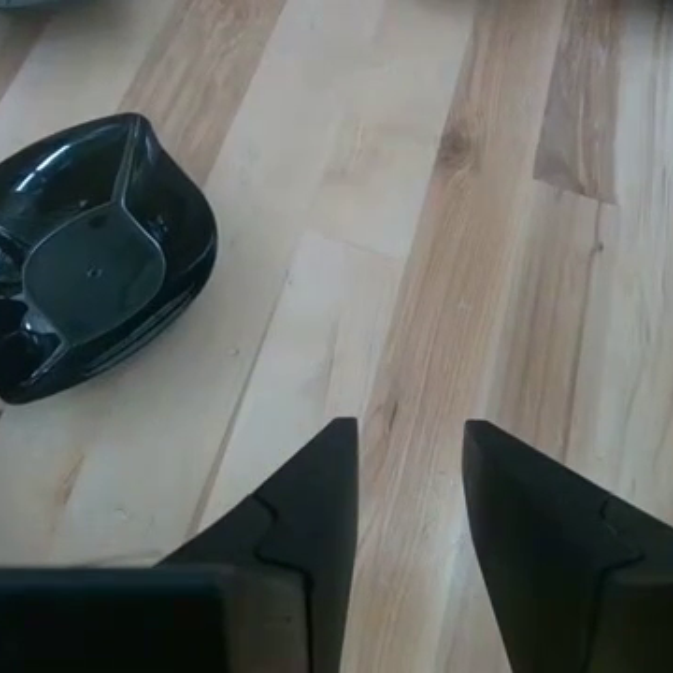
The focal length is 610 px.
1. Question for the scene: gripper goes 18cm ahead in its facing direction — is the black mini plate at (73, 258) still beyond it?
no
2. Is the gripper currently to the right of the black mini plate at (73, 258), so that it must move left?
yes
